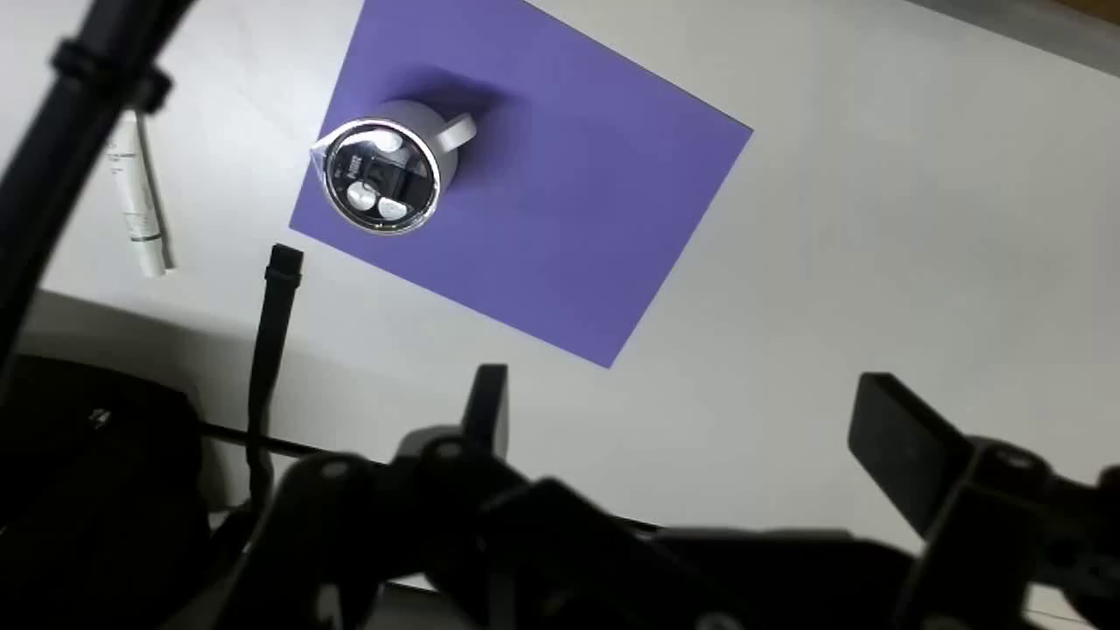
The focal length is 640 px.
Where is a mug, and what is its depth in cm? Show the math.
Position in the image: (390, 156)
Edge pixels: (353, 222), (415, 103)
Size in pixels = sqrt((415 - 353)^2 + (222 - 103)^2) = 134 px
True size: about 10.6 cm
Distance = focal length * true size / size in pixels = 640 * 10.6 / 134 = 50.6 cm
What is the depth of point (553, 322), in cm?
62.1
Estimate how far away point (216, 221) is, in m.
0.572
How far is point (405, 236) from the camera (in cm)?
58.1
